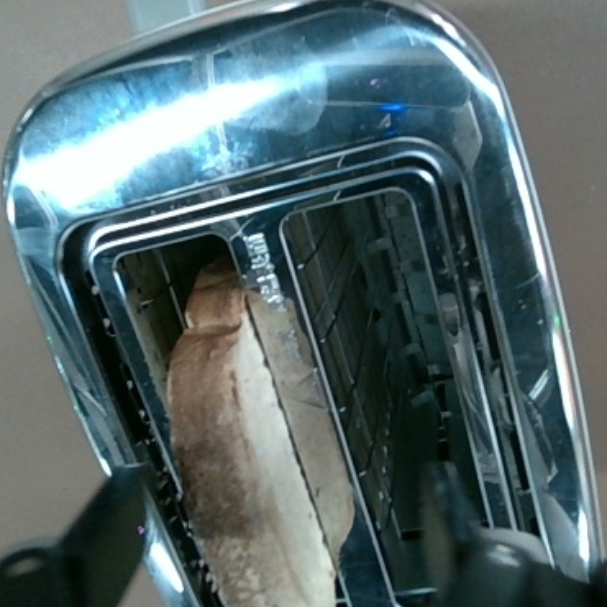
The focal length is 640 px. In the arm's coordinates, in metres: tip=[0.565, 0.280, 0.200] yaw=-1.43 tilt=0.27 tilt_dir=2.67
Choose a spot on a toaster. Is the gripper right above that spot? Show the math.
Toaster: at (287, 95)
Spot straight below the gripper: (285, 489)
Error right in the image ≈ -0.002 m
Error up in the image ≈ 0.097 m
Image right, in the arm's axes = (cos(yaw), sin(yaw)) = (cos(-1.43), sin(-1.43)) = (0.140, -0.990)
Image up, in the arm's axes = (-sin(yaw), cos(yaw)) = (0.990, 0.140)
Move = error right × image right + error up × image up = -0.002 × (0.140, -0.990) + 0.097 × (0.990, 0.140) = (0.096, 0.016) m
Target = tip + move = (0.565, 0.280) + (0.096, 0.016) = (0.661, 0.296) m
Distance to move = √(0.096² + 0.016²) = 0.097 m
Lined up (within 0.02 m)? 0.097 ≥ 0.02, so no
